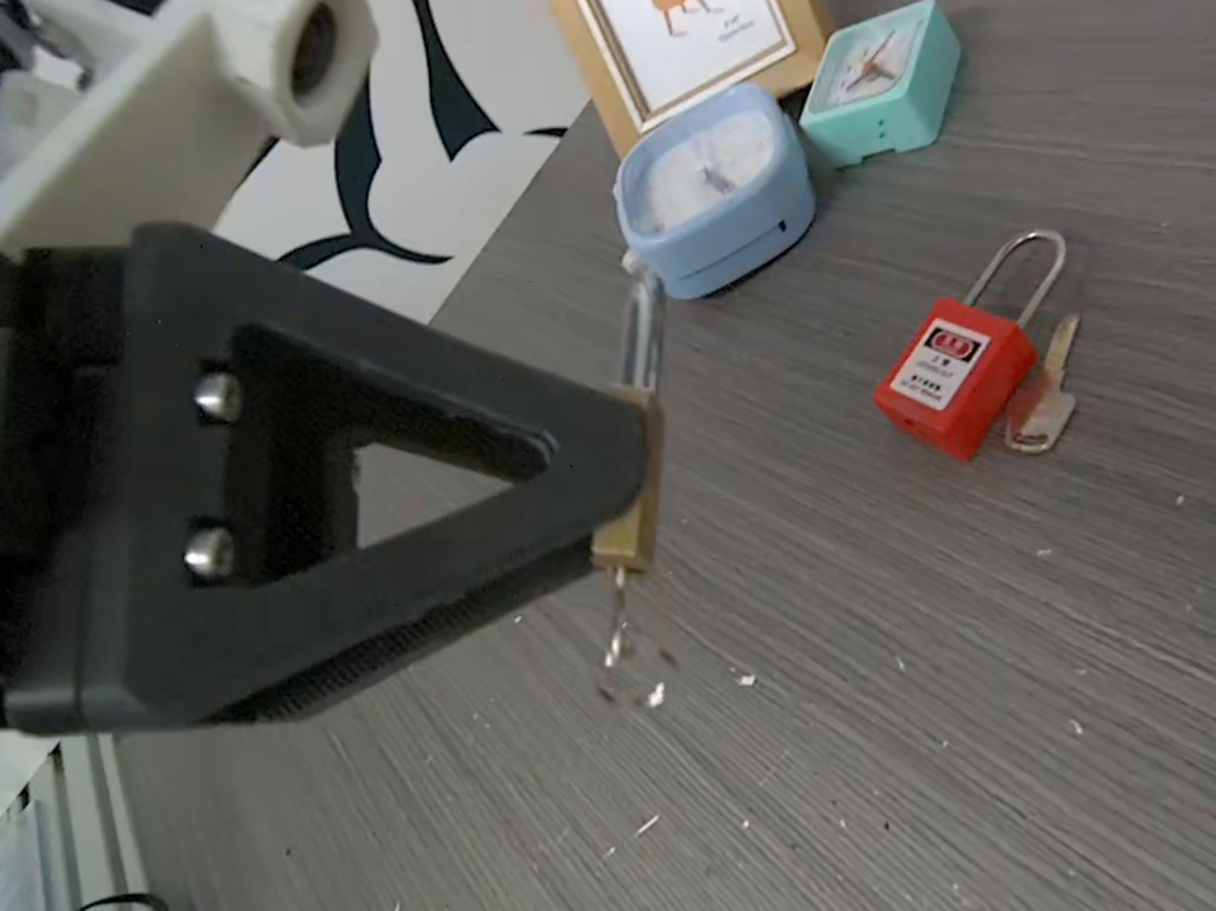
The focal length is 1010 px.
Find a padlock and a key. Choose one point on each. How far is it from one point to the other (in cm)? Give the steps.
Padlock: pixel (969, 358), depth ~ 35.5 cm
Key: pixel (1040, 414), depth ~ 34.7 cm
Difference in the image plane ~ 2.9 cm
Depth difference = 35.5 - 34.7 = 0.8 cm
Straight-line distance = sqrt(difference in the image plane**2 + depth difference**2) = sqrt(2.9**2 + 0.8**2) = 3.0 cm
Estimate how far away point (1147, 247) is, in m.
0.362
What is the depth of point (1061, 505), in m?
0.326
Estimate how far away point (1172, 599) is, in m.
0.289
